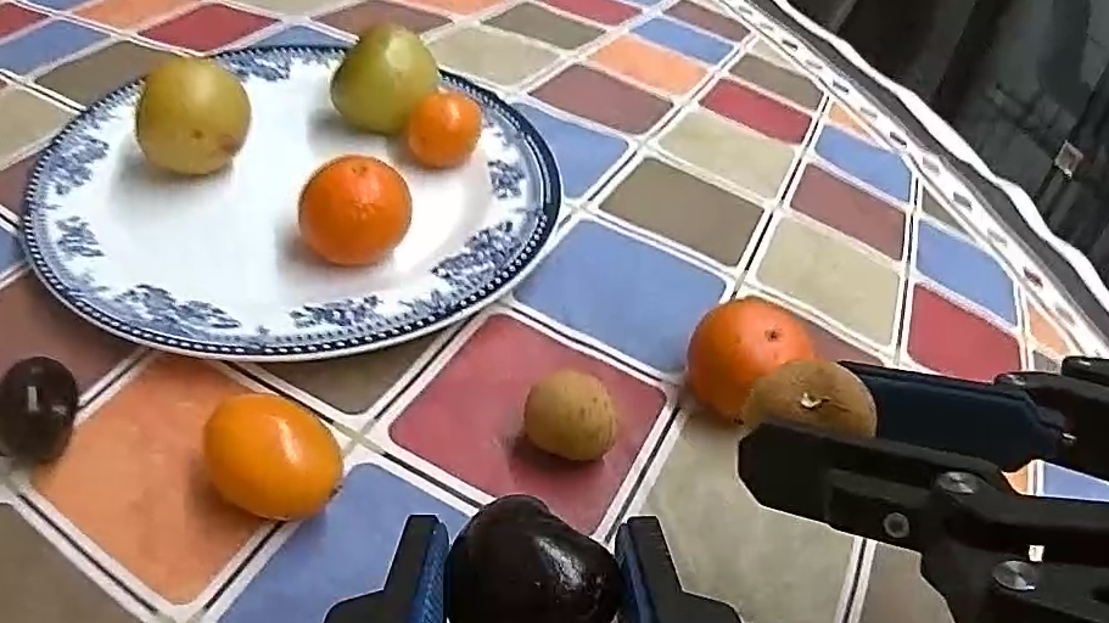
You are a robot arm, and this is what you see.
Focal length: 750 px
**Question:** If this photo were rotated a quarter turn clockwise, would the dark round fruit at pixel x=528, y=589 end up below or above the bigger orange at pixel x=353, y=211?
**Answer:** Below.

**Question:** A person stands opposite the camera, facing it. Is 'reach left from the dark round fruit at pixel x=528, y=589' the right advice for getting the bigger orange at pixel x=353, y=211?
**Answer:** No.

